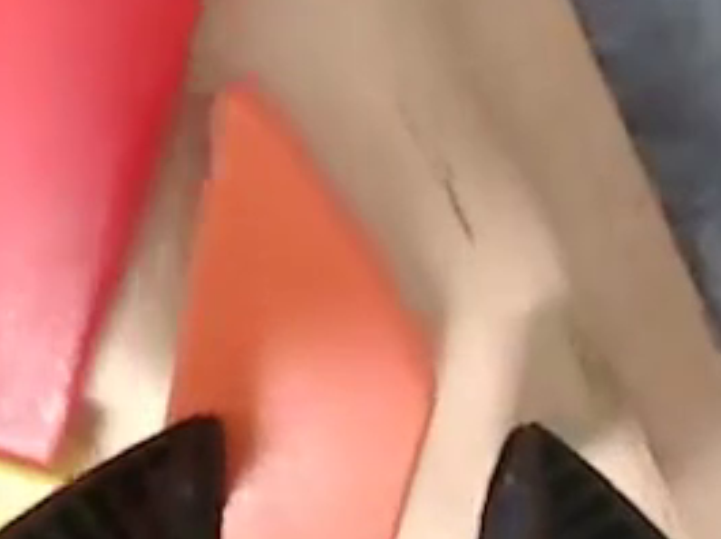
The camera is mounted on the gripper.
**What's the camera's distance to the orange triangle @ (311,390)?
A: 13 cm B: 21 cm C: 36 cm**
A

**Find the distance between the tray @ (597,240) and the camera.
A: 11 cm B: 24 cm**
A

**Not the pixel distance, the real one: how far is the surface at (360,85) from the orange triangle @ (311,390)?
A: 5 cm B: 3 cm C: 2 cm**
B

